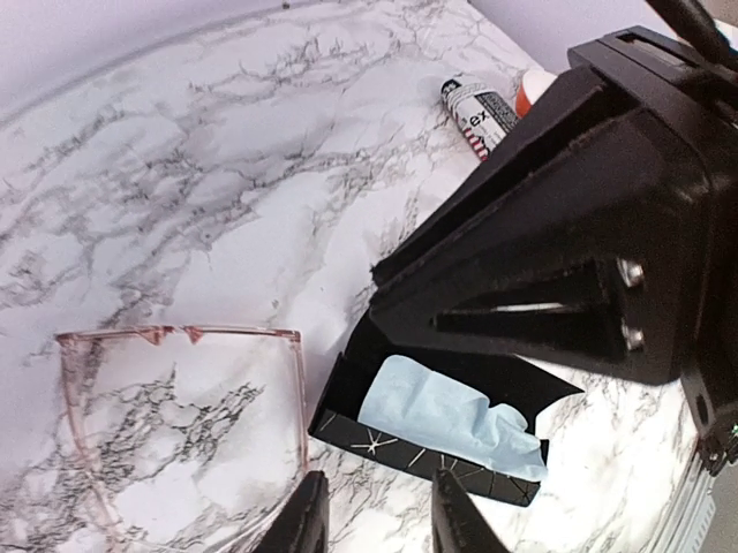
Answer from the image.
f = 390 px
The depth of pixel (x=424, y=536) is 22.6 cm.
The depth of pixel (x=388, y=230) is 29.8 cm.
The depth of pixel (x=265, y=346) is 24.0 cm.
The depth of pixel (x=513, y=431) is 25.1 cm.
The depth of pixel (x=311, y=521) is 7.2 cm.
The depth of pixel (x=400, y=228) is 30.1 cm.
